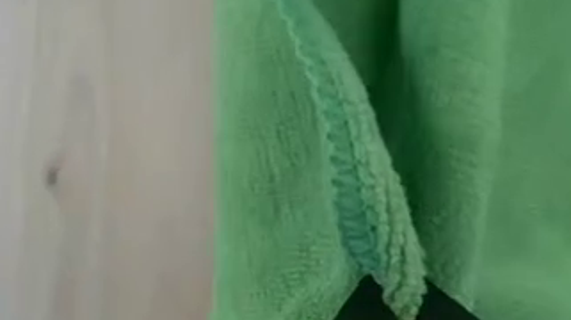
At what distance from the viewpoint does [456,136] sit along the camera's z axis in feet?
0.434

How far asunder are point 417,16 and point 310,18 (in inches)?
1.08

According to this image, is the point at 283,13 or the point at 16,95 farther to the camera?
the point at 16,95

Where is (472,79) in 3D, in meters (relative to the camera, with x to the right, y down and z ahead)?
(0.046, -0.020, 0.140)

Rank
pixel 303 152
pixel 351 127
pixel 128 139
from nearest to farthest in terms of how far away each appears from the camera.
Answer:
pixel 351 127
pixel 303 152
pixel 128 139

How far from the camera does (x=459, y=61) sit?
0.140 meters

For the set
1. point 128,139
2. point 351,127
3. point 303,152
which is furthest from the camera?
point 128,139

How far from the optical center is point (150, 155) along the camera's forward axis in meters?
0.178

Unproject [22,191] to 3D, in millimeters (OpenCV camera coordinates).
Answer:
(-77, 10, 180)

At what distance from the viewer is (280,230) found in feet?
0.485

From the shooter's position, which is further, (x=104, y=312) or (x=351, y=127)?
(x=104, y=312)

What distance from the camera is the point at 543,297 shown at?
152 millimetres

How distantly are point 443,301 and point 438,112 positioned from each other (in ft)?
0.202

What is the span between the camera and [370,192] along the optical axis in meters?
0.101

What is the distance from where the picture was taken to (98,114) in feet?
0.598

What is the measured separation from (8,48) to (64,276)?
0.236 feet

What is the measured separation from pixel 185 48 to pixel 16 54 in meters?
0.051

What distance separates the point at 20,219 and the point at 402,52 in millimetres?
121

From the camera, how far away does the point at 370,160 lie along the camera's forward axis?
103mm

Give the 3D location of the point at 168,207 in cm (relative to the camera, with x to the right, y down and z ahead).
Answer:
(-3.4, 1.4, 17.5)

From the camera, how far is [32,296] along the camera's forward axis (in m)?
0.175

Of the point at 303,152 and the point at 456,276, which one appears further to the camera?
the point at 303,152

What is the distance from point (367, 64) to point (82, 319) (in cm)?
10.9
